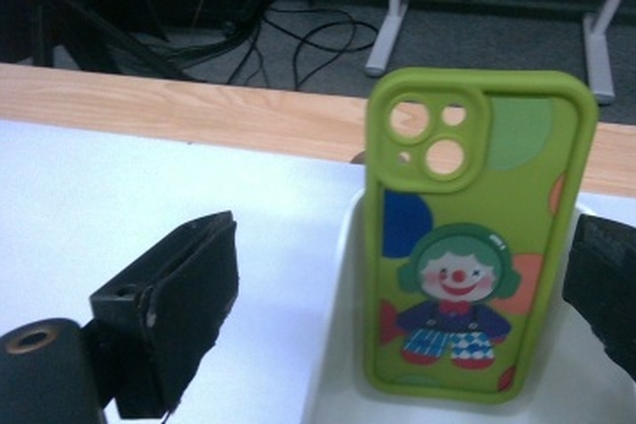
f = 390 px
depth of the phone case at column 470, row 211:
0.144 m
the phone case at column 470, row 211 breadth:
0.074 m
